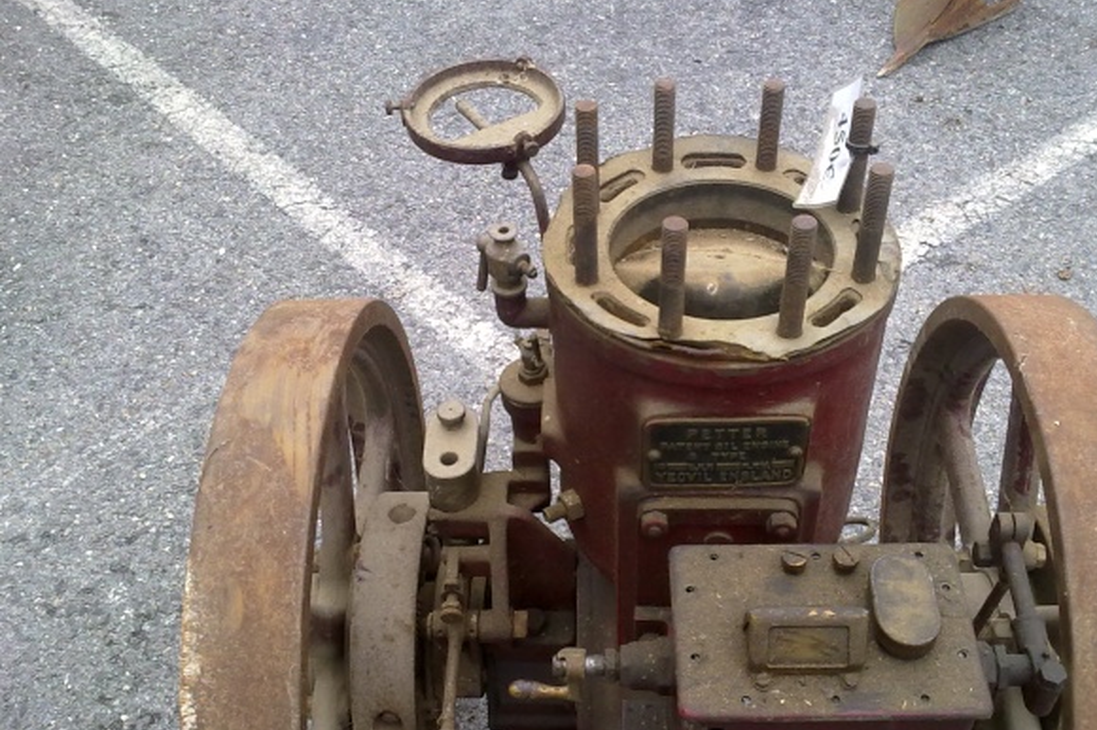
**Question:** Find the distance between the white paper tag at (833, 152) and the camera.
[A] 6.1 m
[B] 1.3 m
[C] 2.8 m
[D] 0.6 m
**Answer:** [B]

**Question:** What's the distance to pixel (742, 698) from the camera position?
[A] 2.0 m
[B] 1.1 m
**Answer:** [B]

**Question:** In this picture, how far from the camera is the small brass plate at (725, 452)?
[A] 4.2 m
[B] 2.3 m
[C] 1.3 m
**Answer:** [C]

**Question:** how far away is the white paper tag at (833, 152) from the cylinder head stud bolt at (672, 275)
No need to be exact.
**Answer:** 0.2 m.

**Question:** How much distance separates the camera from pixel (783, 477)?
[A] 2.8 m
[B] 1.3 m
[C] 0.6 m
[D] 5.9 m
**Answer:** [B]

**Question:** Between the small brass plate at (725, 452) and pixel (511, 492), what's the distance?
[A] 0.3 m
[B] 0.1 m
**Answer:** [A]

